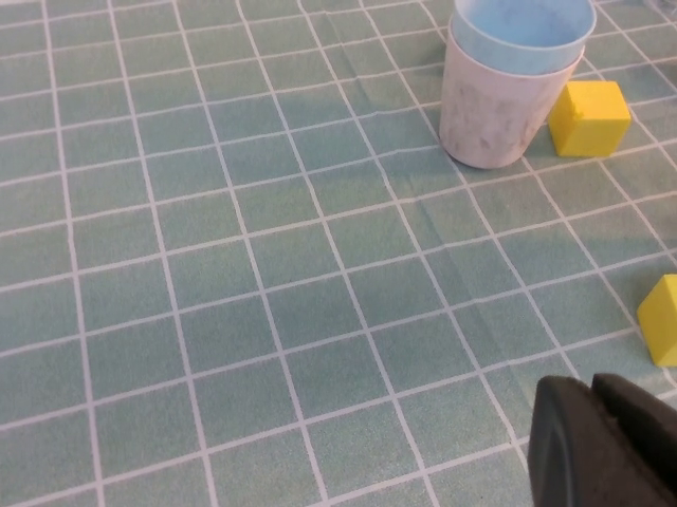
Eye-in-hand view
Quick one: depth of the spot at pixel [38, 329]?
1. 16.4 centimetres
2. 33.7 centimetres
3. 23.5 centimetres
4. 48.3 centimetres
=> 2
How far is the spot at pixel [38, 329] located from the spot at pixel [281, 23]?
1. 91.5 centimetres
2. 52.1 centimetres
3. 29.6 centimetres
4. 160.8 centimetres
=> 3
quick q: the spot at pixel [235, 144] under 20 centimetres from the cam?
1. Yes
2. No
=> 2
Is the spot at pixel [468, 299] farther from the camera than the spot at pixel [616, 400], or is it the other way around?
1. the spot at pixel [616, 400]
2. the spot at pixel [468, 299]
=> 2
